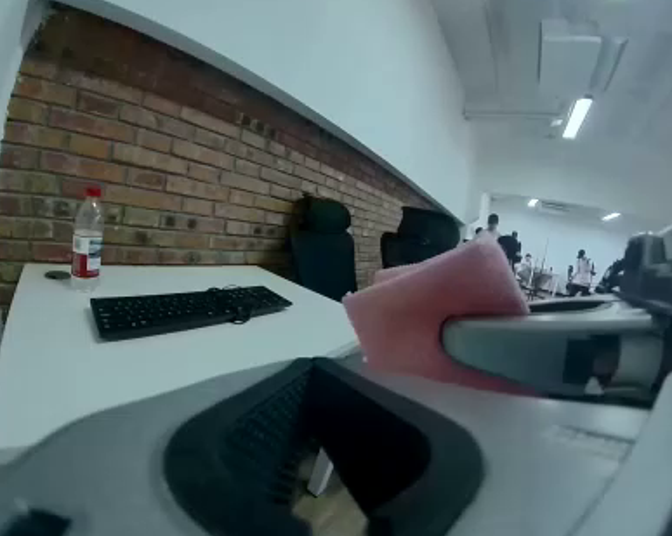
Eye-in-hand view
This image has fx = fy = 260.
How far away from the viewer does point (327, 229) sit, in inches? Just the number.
47.9

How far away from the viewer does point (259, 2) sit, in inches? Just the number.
22.3

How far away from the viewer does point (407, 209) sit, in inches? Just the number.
52.6

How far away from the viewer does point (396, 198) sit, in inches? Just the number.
82.5

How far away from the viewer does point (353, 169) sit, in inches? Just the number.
58.4

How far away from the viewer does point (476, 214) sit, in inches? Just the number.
160.7

